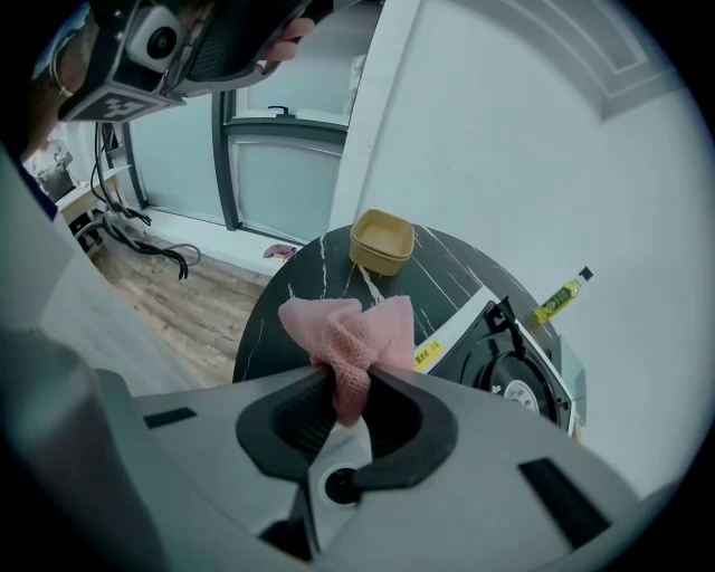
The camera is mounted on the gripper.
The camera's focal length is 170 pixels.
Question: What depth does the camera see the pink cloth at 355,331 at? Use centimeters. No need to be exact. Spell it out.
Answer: Ten centimetres

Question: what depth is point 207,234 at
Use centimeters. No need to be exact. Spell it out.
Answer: One hundred thirteen centimetres

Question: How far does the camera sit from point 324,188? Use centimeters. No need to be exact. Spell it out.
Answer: Ninety-seven centimetres

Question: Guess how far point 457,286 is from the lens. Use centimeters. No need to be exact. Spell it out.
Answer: Thirty-five centimetres

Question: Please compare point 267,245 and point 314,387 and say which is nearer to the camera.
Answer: Point 314,387

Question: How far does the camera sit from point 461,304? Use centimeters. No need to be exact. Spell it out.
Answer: Thirty-one centimetres

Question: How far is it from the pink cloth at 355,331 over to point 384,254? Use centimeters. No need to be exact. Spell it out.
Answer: Twenty centimetres

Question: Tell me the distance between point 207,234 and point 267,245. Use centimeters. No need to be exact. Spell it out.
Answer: Fifty-nine centimetres

